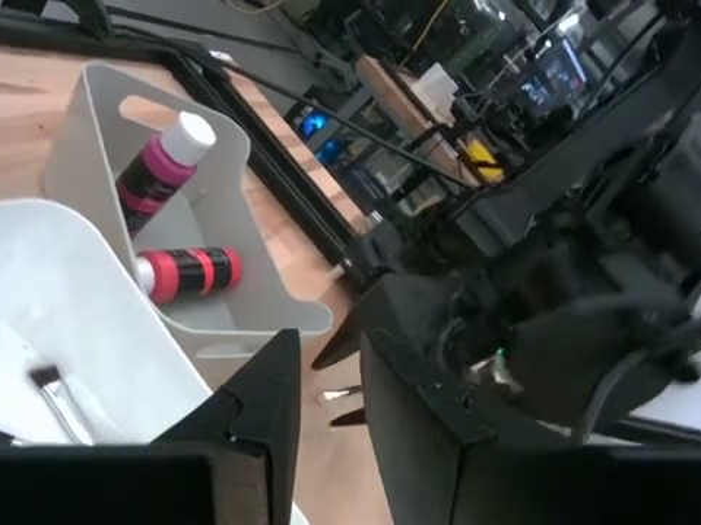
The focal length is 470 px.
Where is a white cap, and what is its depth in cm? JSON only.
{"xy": [189, 139], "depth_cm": 27.9}
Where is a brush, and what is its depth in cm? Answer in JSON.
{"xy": [46, 374], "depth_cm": 23.2}
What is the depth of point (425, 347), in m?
0.26
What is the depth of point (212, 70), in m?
0.57
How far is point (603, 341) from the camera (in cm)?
20.8
